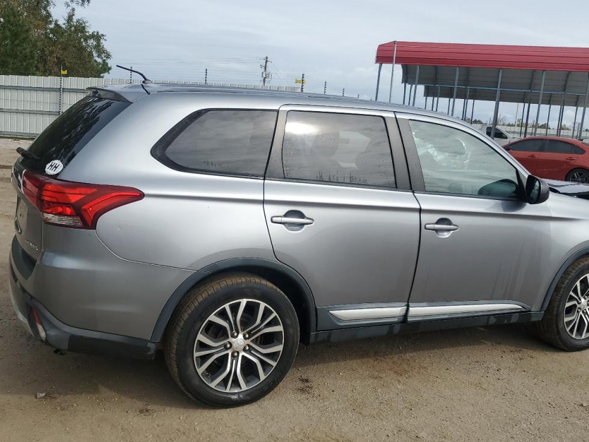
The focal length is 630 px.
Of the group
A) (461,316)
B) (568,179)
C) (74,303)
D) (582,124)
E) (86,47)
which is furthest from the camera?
(86,47)

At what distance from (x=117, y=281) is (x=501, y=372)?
2.65 m

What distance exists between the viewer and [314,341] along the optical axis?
3.79 metres

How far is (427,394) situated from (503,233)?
119 centimetres

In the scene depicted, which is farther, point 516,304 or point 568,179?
point 568,179

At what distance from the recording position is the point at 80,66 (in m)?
47.6

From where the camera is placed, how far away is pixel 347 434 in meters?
3.33

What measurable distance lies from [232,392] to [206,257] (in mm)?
806

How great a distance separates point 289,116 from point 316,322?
1216 mm

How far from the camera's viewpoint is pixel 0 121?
2562 cm

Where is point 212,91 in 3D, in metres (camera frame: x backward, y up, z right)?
(-3.63, 0.73, -0.46)

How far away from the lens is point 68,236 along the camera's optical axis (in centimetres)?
314

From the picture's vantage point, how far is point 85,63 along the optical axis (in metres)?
48.0

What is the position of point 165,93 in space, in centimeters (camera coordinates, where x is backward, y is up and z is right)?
(-350, 69, -70)

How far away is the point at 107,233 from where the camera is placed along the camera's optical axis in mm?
3124

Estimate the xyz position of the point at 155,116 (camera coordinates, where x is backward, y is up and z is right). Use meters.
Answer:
(-3.38, 0.55, -0.73)

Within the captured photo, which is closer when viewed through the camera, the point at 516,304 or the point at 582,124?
the point at 516,304

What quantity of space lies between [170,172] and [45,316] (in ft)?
3.17

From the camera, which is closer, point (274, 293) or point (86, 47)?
point (274, 293)

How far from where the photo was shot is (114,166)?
3205mm

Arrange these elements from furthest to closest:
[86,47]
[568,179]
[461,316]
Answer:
[86,47] → [568,179] → [461,316]

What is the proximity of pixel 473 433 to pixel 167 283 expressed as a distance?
1.84m

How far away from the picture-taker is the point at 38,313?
3.26 m
